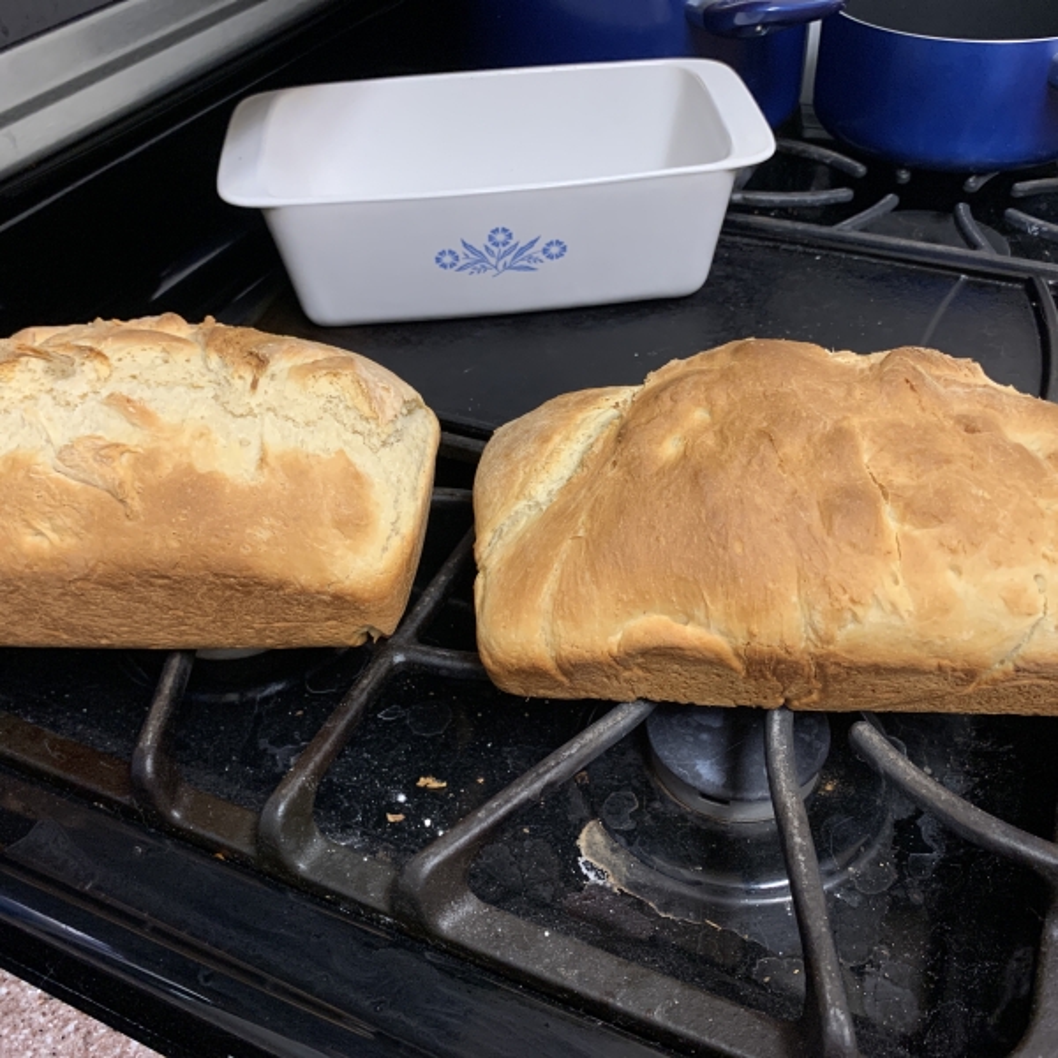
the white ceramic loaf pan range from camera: 24 inches
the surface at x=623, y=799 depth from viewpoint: 20 inches
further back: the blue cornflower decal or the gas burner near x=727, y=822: the blue cornflower decal
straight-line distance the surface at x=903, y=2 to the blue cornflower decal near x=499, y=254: 13 inches
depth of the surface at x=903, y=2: 31 inches
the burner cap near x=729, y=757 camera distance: 20 inches
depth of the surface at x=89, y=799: 20 inches
